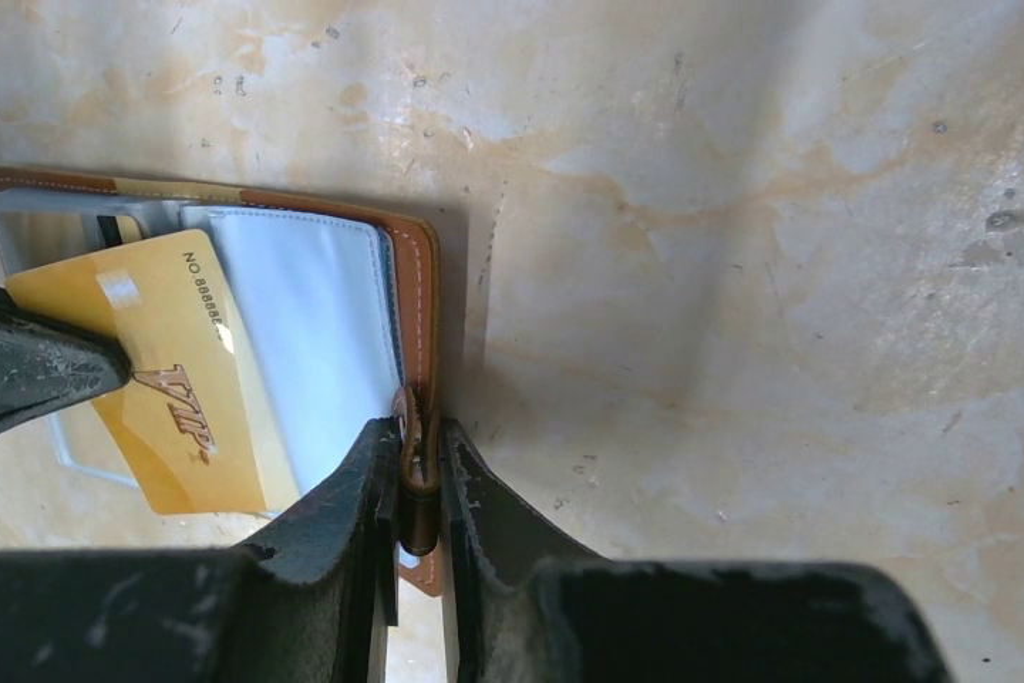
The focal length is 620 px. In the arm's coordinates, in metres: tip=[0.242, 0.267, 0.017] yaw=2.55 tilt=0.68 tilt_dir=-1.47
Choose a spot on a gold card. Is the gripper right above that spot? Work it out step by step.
Gold card: at (140, 292)
Where the gripper would land: (429, 421)
Gap right in the picture ≈ -0.074 m
Gap up in the picture ≈ 0.028 m
Picture right, in the arm's axes = (cos(yaw), sin(yaw)) = (cos(2.55), sin(2.55)) = (-0.830, 0.558)
Picture up, in the arm's axes = (-sin(yaw), cos(yaw)) = (-0.558, -0.830)
Move = gap right × picture right + gap up × picture up = -0.074 × (-0.830, 0.558) + 0.028 × (-0.558, -0.830) = (0.046, -0.065) m
Target = tip + move = (0.242, 0.267) + (0.046, -0.065) = (0.288, 0.202) m
Length of the move = √(0.046² + (-0.065)²) = 0.080 m
Lined up (within 0.02 m)? 0.080 ≥ 0.02, so no
